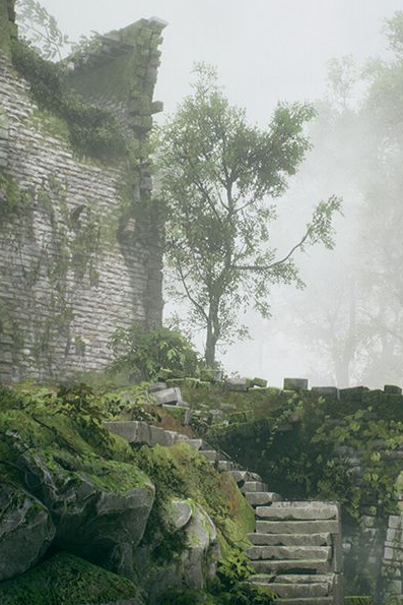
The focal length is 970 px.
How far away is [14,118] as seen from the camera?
60.5 feet

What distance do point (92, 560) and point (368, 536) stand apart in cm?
618

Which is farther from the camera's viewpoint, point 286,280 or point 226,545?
point 286,280

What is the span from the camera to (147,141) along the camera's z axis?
68.4 ft

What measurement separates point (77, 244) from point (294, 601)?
35.1 feet

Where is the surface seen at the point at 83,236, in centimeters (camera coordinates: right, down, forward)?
(-235, -131, 1931)

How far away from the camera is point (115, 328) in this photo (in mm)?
19544

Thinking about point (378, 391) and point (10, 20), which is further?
point (10, 20)

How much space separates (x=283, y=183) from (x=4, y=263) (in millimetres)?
6993

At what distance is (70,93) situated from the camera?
1981cm

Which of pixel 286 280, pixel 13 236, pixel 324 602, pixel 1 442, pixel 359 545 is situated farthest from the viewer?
pixel 286 280

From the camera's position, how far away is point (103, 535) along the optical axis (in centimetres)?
833

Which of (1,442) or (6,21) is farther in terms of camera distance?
(6,21)

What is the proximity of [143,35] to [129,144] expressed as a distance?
2.70 metres

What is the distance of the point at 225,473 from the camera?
11831mm

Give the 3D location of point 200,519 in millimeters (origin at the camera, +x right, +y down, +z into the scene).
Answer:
(-10, 2216, 9874)

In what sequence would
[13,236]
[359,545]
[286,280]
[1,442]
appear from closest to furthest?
1. [1,442]
2. [359,545]
3. [13,236]
4. [286,280]

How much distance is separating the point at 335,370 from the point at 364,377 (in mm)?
3239

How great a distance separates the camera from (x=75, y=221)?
19.2 meters

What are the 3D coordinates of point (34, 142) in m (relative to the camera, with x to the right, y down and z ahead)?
(-3.23, -3.08, 18.74)

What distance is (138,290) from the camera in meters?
20.2

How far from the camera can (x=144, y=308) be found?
20.2m

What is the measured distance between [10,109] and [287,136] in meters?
5.94
